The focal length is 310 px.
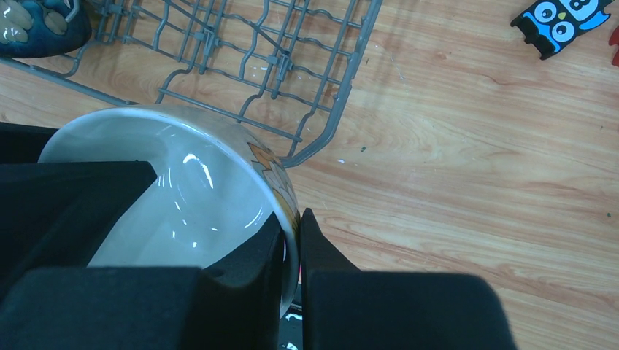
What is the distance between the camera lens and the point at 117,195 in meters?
0.14

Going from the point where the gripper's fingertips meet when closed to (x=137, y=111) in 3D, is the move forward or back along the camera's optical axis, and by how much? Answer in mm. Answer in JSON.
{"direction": "back", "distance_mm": 45}

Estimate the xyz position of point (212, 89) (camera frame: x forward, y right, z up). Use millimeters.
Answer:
(337, -102, 90)

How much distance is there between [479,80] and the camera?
30.0 centimetres

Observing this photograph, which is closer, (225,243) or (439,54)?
(225,243)

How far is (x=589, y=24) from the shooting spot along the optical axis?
269 mm

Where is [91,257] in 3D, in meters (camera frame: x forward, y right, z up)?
(0.149, -0.103, -0.041)

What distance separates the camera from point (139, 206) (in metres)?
0.16

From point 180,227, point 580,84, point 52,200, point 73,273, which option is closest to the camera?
point 73,273

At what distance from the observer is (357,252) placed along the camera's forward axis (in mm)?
324

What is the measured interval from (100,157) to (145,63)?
253mm

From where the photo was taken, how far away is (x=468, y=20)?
298mm

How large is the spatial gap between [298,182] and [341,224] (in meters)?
0.06

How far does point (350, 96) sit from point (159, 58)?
0.21m

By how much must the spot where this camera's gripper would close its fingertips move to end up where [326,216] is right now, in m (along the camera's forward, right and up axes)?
(0.178, 0.027, -0.026)

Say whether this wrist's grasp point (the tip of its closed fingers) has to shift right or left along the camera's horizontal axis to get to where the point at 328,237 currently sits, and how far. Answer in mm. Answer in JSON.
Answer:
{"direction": "right", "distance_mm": 29}

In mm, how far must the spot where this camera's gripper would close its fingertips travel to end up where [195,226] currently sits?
61

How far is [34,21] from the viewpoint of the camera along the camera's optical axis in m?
0.27

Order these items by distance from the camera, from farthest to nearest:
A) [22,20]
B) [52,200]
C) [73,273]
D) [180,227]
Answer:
[22,20]
[180,227]
[52,200]
[73,273]

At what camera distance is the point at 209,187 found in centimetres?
16.8

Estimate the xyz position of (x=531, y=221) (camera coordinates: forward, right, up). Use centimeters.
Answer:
(29.9, 21.7, -4.6)

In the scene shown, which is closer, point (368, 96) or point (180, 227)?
point (180, 227)

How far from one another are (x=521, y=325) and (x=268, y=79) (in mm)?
352

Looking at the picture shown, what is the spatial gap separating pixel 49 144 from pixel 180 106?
0.05 metres

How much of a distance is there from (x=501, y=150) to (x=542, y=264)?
0.384ft

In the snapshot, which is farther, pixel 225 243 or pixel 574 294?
pixel 574 294

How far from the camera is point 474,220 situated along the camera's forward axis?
30.7cm
